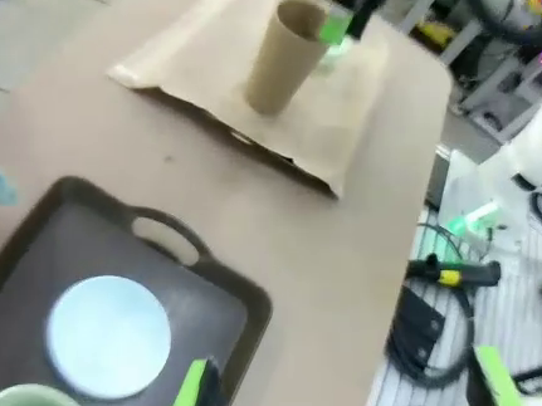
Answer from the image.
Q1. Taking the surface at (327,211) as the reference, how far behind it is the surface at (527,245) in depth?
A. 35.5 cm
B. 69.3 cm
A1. A

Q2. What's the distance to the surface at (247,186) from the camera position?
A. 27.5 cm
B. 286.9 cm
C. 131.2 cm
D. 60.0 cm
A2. D

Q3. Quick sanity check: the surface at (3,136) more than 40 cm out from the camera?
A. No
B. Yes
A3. B

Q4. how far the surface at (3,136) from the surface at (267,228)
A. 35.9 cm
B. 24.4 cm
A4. A

